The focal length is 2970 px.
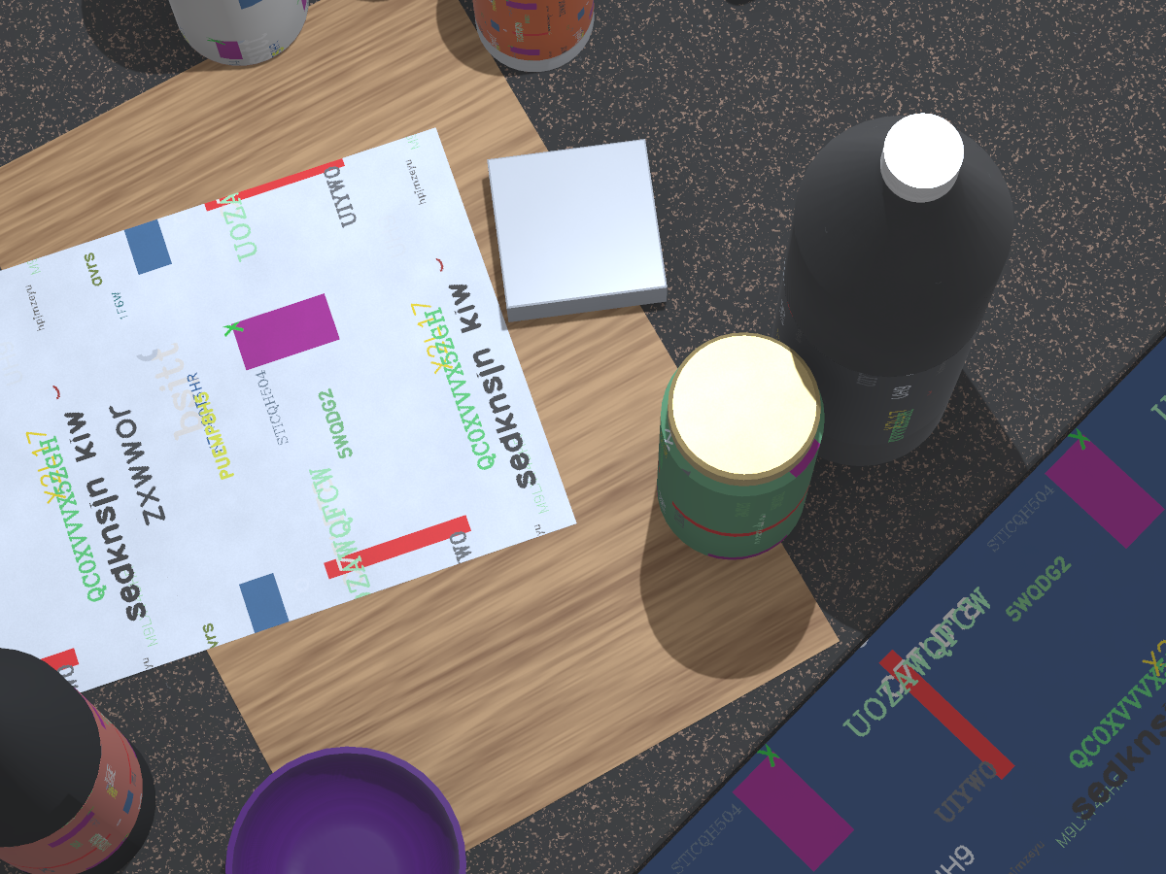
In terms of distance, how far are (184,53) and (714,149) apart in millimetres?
265

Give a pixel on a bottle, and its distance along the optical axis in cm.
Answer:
(891,278), 116.0 cm

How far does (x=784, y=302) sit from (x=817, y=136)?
0.646 feet

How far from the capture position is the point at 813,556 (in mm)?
1391

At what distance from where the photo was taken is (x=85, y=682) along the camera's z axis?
54.30 inches

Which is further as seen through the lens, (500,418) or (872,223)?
(500,418)

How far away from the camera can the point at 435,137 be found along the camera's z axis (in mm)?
1445

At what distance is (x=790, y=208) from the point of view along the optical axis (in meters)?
1.435

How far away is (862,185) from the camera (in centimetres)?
114.5

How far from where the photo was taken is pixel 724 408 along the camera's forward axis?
4.104 ft

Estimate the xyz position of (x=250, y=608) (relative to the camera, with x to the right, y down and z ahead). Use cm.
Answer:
(-15.6, 8.0, 138.7)

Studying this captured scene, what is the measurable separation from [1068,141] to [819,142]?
12.1 centimetres

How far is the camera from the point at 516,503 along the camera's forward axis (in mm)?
1398

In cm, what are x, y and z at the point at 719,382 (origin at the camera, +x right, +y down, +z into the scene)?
(5.8, -2.3, 125.4)

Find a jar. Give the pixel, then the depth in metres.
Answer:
(737, 445), 1.247 metres

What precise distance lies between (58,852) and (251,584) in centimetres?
18.6

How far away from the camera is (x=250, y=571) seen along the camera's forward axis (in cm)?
139.2

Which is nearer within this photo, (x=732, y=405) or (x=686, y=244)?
(x=732, y=405)
